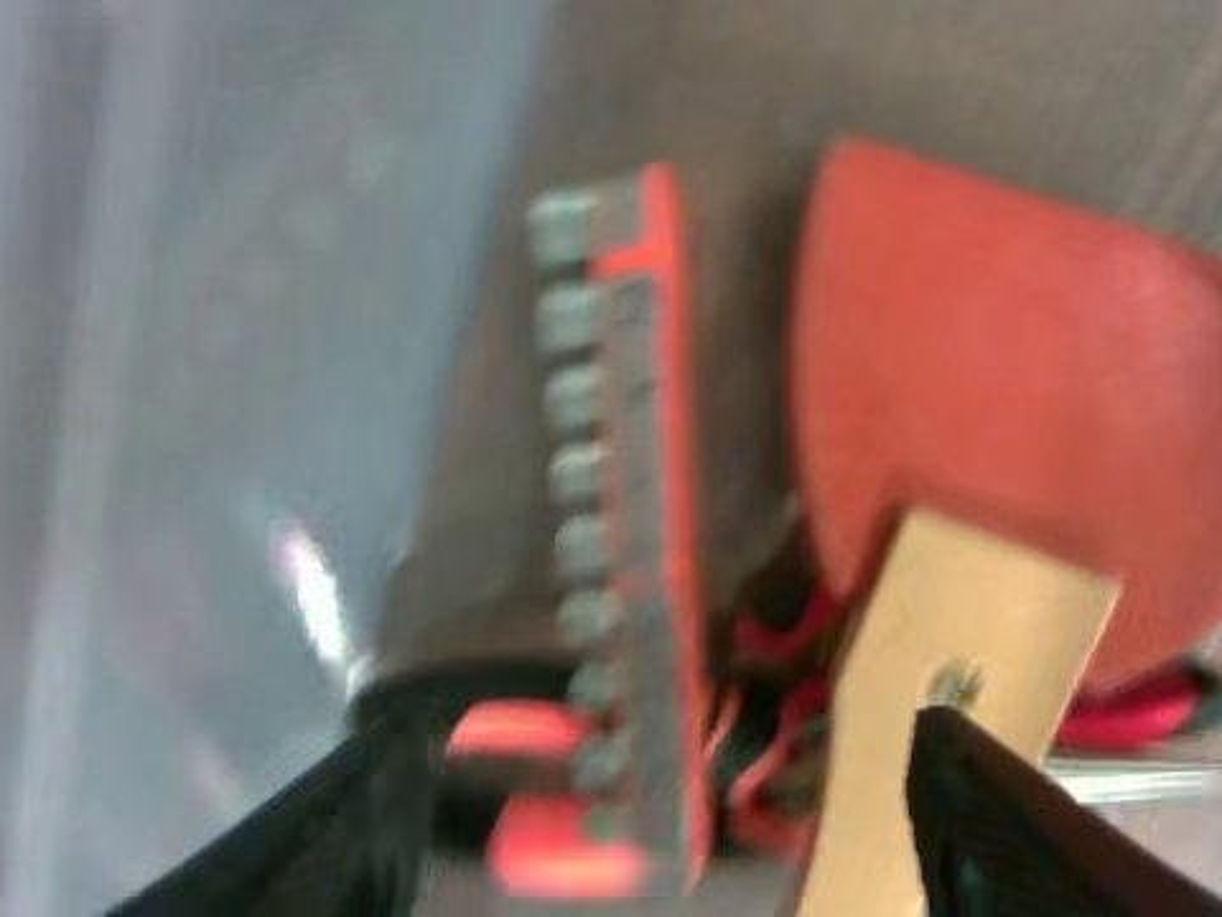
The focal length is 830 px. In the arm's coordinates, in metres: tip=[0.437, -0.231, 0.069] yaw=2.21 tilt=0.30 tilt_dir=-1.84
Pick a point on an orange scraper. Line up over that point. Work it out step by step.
Orange scraper: at (1055, 383)
Where the gripper would land: (741, 549)
Error right in the image ≈ 0.049 m
Error up in the image ≈ 0.039 m
Image right, in the arm's axes = (cos(yaw), sin(yaw)) = (cos(2.21), sin(2.21)) = (-0.597, 0.803)
Image up, in the arm's axes = (-sin(yaw), cos(yaw)) = (-0.803, -0.597)
Move = error right · image right + error up · image up = 0.049 · (-0.597, 0.803) + 0.039 · (-0.803, -0.597) = (-0.061, 0.016) m
Goal = tip + move = (0.437, -0.231) + (-0.061, 0.016) = (0.376, -0.215) m
Distance to move = √((-0.061)² + 0.016²) = 0.063 m
Lined up already (within 0.02 m)? 0.063 ≥ 0.02, so no
